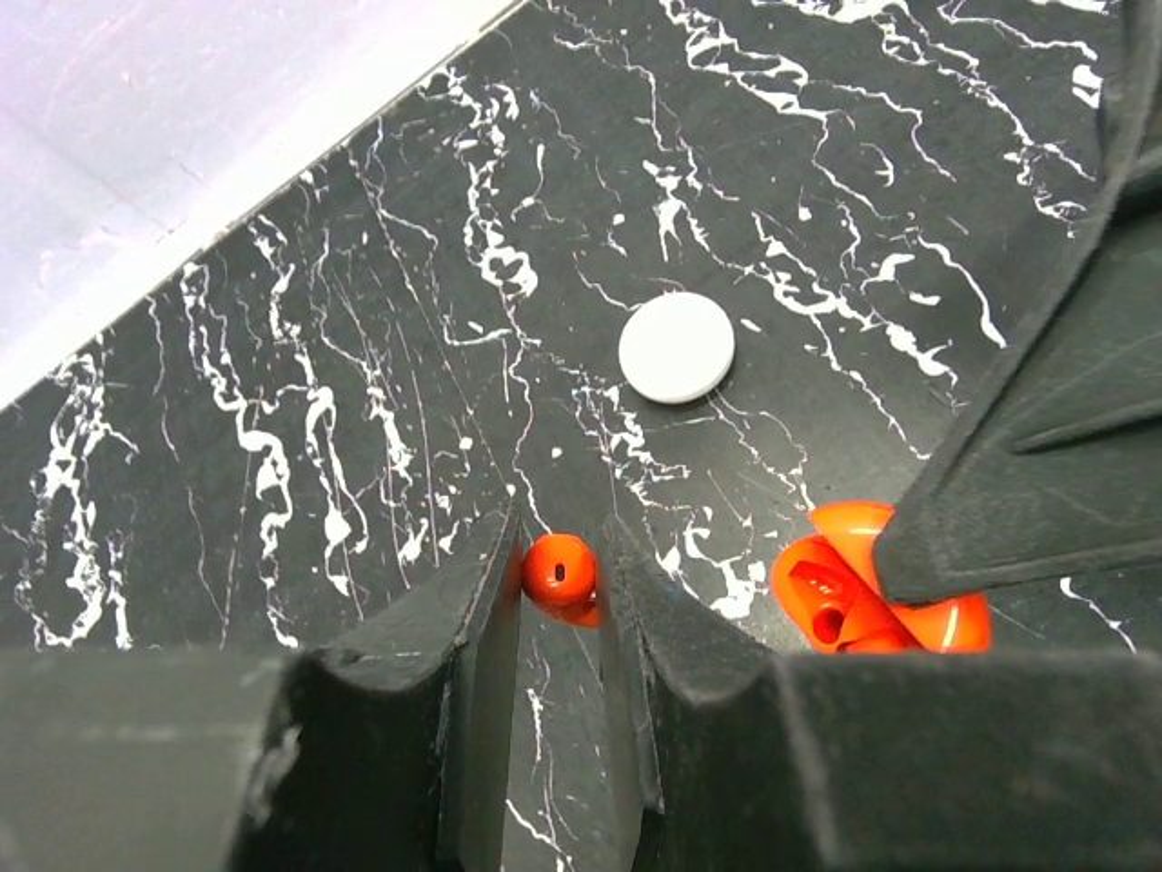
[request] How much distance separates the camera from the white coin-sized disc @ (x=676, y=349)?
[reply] 0.304 meters
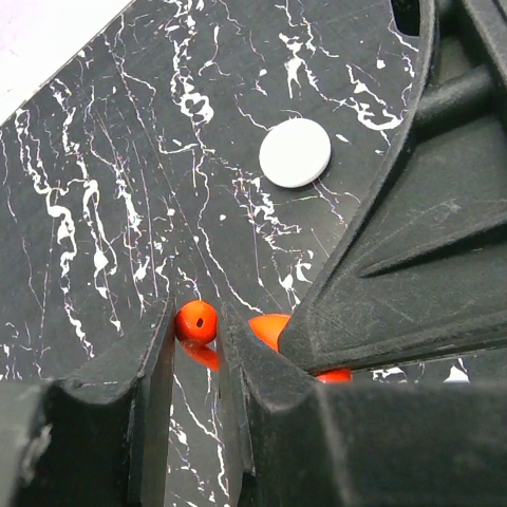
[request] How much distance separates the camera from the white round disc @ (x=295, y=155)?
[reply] 0.284 meters
